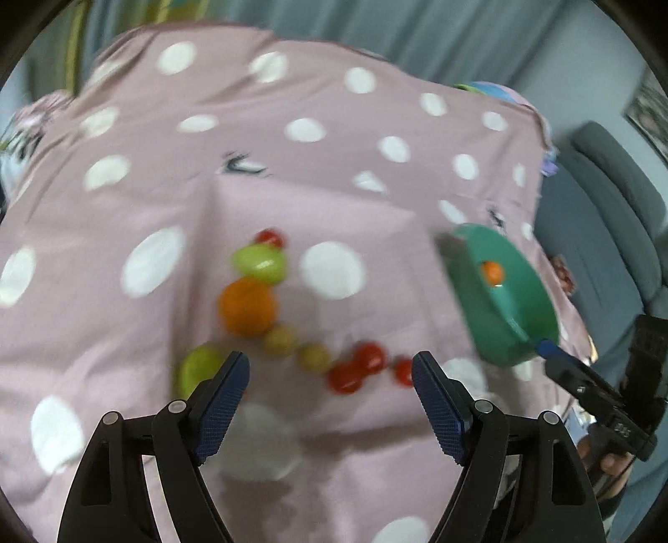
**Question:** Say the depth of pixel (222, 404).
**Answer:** 80 millimetres

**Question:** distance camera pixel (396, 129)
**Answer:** 488 millimetres

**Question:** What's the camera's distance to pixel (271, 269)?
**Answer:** 216 millimetres

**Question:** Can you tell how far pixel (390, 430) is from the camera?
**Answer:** 192 millimetres

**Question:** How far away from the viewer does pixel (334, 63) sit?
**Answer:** 391 millimetres

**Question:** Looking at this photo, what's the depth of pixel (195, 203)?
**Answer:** 221 millimetres

